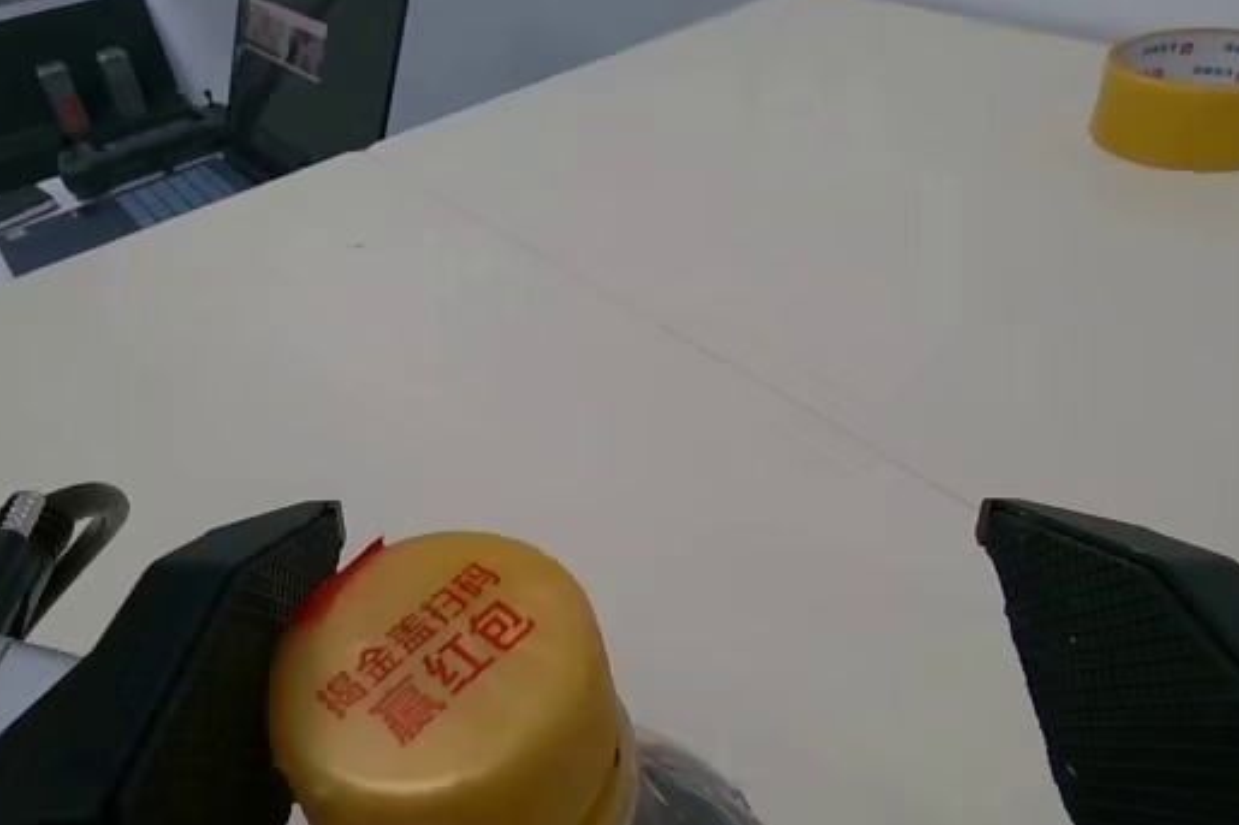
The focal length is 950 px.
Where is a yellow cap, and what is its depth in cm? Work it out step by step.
Location: (451, 734)
Endpoints: (292, 785), (612, 687)
Span in pixels = √((612 − 292)² + (785 − 687)²) = 335 px
Physical span ≈ 2.5 cm
Depth = focal length × physical span ÷ span in pixels = 950 × 2.5 ÷ 335 = 7.1 cm
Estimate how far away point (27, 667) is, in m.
0.12
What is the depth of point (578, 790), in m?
0.07
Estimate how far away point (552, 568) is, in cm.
8.8
